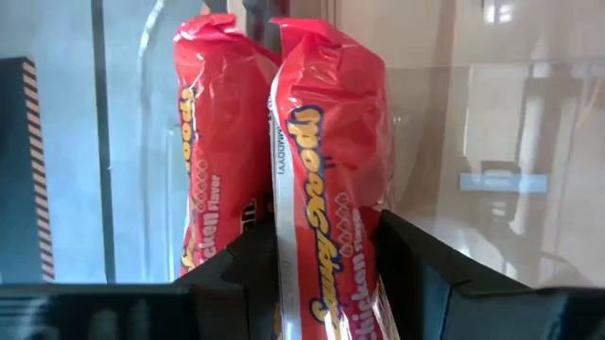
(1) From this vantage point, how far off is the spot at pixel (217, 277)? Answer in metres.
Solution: 0.060 metres
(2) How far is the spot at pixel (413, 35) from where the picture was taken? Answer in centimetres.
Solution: 16.4 centimetres
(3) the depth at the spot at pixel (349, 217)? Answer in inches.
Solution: 3.1 inches
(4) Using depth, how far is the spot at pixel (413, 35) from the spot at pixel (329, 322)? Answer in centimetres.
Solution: 15.0 centimetres
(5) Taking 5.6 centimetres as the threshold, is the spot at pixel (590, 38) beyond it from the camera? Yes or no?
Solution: yes
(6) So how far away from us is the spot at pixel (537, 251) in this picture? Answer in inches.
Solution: 6.0 inches
